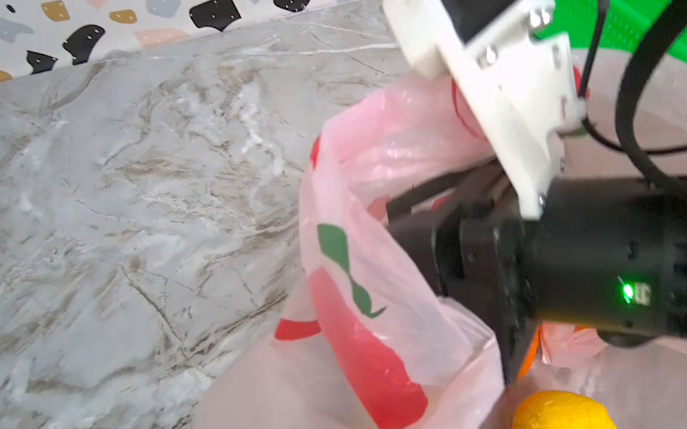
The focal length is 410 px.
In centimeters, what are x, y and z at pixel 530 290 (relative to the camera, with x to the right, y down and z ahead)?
(7.1, 2.7, 14.6)

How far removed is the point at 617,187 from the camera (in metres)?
0.138

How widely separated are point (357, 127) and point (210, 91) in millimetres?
371

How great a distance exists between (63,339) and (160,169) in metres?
0.164

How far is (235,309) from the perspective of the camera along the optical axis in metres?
0.342

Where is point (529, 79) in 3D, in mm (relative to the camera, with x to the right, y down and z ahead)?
(70, -47, 153)

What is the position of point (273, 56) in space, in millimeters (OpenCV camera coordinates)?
(-75, -170, 548)

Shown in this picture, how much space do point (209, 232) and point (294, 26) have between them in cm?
30.9

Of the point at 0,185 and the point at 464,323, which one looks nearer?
the point at 464,323

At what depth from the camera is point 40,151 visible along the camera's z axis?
475mm

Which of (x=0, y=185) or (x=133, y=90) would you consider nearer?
(x=0, y=185)

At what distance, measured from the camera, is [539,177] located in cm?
14.9

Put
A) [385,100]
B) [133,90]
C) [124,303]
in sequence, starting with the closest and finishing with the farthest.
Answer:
1. [385,100]
2. [124,303]
3. [133,90]

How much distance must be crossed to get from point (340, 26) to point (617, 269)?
52.0cm

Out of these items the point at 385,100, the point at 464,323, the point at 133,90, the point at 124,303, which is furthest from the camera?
the point at 133,90

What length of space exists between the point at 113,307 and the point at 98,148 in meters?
0.179

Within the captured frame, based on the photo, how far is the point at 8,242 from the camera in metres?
0.408

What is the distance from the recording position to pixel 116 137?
0.481 meters

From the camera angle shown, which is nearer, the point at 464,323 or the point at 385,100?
the point at 464,323

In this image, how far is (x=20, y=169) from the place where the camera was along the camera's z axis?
463 millimetres

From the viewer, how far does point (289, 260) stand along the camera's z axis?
0.365 m

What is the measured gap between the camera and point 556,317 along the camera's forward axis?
0.474 ft

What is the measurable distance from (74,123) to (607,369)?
0.546 metres
